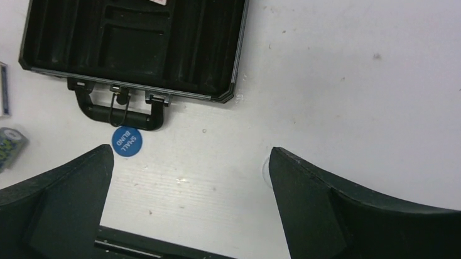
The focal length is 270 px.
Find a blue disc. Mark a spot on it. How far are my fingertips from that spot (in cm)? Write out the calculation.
Where the fingertips would meet: at (190, 151), depth: about 14.9 cm
Blue disc: at (126, 136), depth: about 42.3 cm
Forward = object depth - fingertip depth = 42.3 - 14.9 = 27.4 cm
Right of the fingertips: about -10.4 cm
Down from the fingertips: about 0.9 cm
Straight-line distance = sqrt(forward^2 + right^2 + down^2) = sqrt(27.4^2 + (-10.4)^2 + 0.9^2) = 29.3 cm
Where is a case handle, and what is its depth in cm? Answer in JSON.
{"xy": [113, 115], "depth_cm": 40.7}
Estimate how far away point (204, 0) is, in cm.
38.5
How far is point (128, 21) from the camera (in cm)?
41.6
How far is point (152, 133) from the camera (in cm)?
42.0
